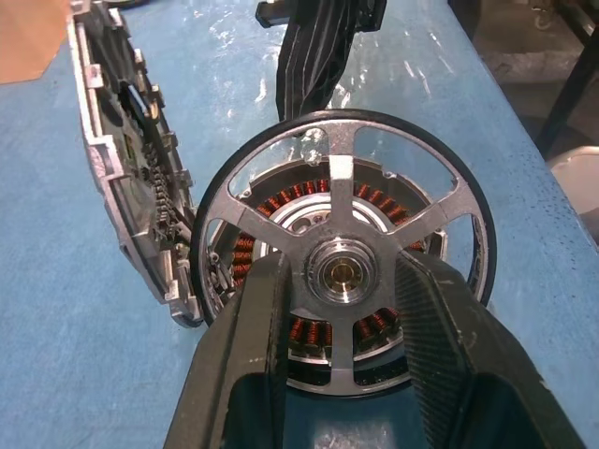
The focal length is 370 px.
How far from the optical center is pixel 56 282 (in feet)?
0.620

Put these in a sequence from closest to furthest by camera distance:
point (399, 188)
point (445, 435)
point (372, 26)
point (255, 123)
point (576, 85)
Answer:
point (445, 435)
point (399, 188)
point (372, 26)
point (255, 123)
point (576, 85)

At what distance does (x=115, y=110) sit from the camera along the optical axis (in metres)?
0.092

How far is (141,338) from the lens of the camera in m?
0.163

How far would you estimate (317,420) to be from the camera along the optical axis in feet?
0.436

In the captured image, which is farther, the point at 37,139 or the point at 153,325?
the point at 37,139

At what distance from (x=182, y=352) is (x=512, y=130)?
0.709 ft

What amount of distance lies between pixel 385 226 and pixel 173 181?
0.070 m

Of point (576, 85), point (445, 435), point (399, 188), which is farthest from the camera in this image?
point (576, 85)

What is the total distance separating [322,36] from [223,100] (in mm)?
121

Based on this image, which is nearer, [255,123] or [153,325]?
[153,325]

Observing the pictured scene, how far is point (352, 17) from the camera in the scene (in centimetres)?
16.7

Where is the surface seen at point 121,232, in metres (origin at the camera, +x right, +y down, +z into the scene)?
(-0.039, 0.001, 0.079)

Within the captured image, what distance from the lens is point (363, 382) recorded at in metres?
0.121

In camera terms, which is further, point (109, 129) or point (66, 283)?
point (66, 283)

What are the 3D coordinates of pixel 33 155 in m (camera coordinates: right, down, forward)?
(-0.190, -0.051, 0.259)

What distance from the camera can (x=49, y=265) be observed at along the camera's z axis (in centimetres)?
19.7

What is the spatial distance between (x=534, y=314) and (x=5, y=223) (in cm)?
28.9

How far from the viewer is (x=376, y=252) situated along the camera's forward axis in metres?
0.097

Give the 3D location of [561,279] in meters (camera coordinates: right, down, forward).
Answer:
(0.113, 0.023, 0.158)

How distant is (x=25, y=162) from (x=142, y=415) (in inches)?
8.27

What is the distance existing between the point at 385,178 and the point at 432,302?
0.253 feet

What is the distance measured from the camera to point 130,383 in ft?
0.498
